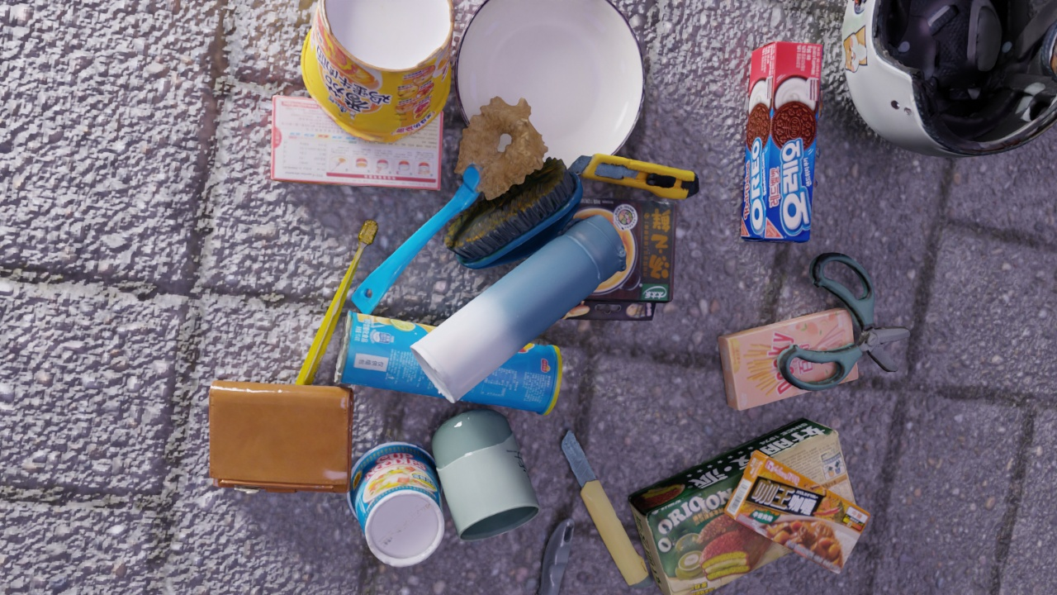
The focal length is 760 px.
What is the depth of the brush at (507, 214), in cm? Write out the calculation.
Edge pixels: (455, 255), (581, 182)
Real size across the view ≈ 14.1 cm
Apparent size = √((581 - 455)² + (255 - 182)²) = 146 px
Depth = focal length · real size / apparent size = 760 · 14.1 / 146 = 73.4 cm
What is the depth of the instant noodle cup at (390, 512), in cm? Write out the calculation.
Edge pixels: (397, 441), (397, 567)
Real size across the view ≈ 11.9 cm
Apparent size = 567 - 441 = 126 px
Depth = focal length · real size / apparent size = 760 · 11.9 / 126 = 71.8 cm
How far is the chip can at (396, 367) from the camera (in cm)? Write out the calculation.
Edge pixels: (341, 346), (560, 383)
Real size across the view ≈ 21.6 cm
Apparent size = √((560 - 341)² + (383 - 346)²) = 222 px
Depth = focal length · real size / apparent size = 760 · 21.6 / 222 = 73.9 cm
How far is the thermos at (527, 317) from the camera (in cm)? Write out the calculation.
Edge pixels: (428, 378), (618, 234)
Real size across the view ≈ 21.9 cm
Apparent size = √((618 - 428)² + (378 - 234)²) = 238 px
Depth = focal length · real size / apparent size = 760 · 21.9 / 238 = 69.9 cm
